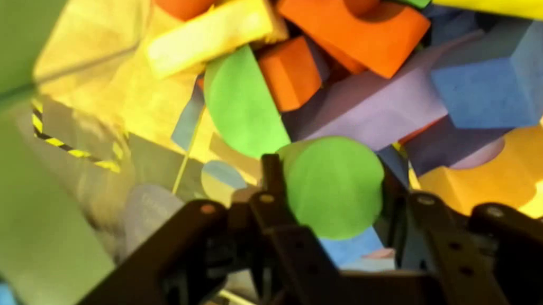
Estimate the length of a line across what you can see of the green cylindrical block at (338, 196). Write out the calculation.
Real size ≈ 3.8 cm
Edge pixels: (324, 137), (348, 238)
Size in the image = √((348 - 324)² + (238 - 137)²) = 104 px
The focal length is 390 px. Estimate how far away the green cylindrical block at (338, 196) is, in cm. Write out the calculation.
Distance from the camera = focal length × real size / size in the image = 390 × 3.8 / 104 = 14.2 cm
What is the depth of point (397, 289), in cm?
9.0
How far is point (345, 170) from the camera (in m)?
0.142
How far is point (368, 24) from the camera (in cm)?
20.6
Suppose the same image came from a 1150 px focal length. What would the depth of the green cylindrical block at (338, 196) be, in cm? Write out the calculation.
Distance from the camera = focal length × real size / size in the image = 1150 × 3.8 / 104 = 42.0 cm
